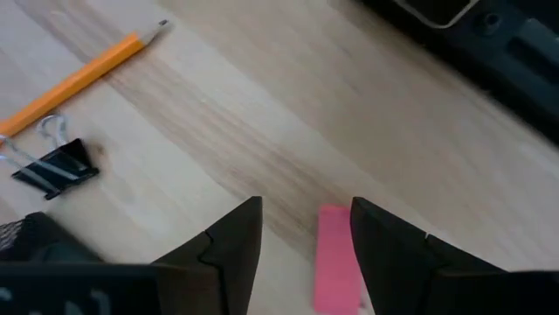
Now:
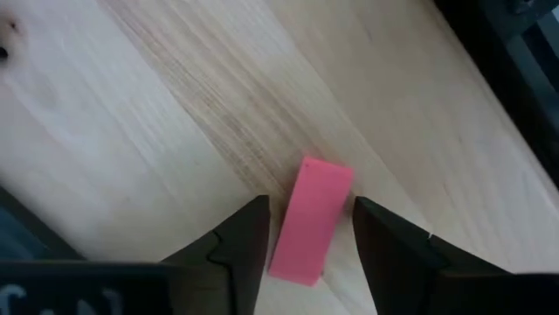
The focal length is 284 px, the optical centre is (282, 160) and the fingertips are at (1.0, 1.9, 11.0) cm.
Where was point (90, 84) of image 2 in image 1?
[151, 178]
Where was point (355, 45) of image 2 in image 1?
[346, 102]
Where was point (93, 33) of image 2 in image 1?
[147, 142]
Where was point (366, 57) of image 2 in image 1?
[358, 109]
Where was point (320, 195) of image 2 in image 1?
[342, 236]
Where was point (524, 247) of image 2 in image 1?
out of view
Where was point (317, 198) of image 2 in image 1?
[339, 238]
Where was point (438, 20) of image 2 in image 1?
[423, 62]
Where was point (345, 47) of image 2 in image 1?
[337, 106]
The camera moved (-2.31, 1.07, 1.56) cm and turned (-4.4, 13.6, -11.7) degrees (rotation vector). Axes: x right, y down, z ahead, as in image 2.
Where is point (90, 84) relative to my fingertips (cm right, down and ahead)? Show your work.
Match in image 1: (151, 178)
Lens distortion: small
Corrected for the turn = (151, 178) rotated by (4.4, -13.6, 11.7) degrees = (59, 118)
Disparity in y = 118 - 84 = 34 px
Pixels from centre = 118 - 160 = -42 px
Depth = (focal length × move down - pixels from centre × move ahead) / disparity = (284 × 1.07 - (-42) × 1.56) / 34 = (303.88 - (-65.52)) / 34 = 369.4 / 34 = 10.9 cm
Right of the camera = (x - centre x) × depth / focal length = (90 - 282) × 10.9 / 284 = -7.4 cm
Down from the camera = (y - centre y) × depth / focal length = (84 - 160) × 10.9 / 284 = -2.9 cm
Offset = (right, down, depth) - fingertips = (-7.4, -2.9, 10.9) - (1.0, 1.9, 11.0) = (-8.4, -4.8, -0.1) cm
Between the fingers? no
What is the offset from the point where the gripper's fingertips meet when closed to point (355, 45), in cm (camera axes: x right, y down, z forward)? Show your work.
Match in image 1: (346, 102)
Lens distortion: small
Corrected for the turn = (346, 102) rotated by (4.4, -13.6, 11.7) degrees = (291, 88)
Disparity in x = 291 - 355 = -64 px
Pixels from centre = 291 - 282 = 9 px
Depth = (focal length × move right - pixels from centre × move ahead) / disparity = (284 × (-2.31) - 9 × 1.56) / (-64) = (-656.04 - 14.04) / (-64) = -670.08 / (-64) = 10.5 cm
Right of the camera = (x - centre x) × depth / focal length = (355 - 282) × 10.5 / 284 = 2.7 cm
Down from the camera = (y - centre y) × depth / focal length = (45 - 160) × 10.5 / 284 = -4.3 cm
Offset = (right, down, depth) - fingertips = (2.7, -4.3, 10.5) - (1.0, 1.9, 11.0) = (1.7, -6.2, -0.5) cm
Between the fingers? no
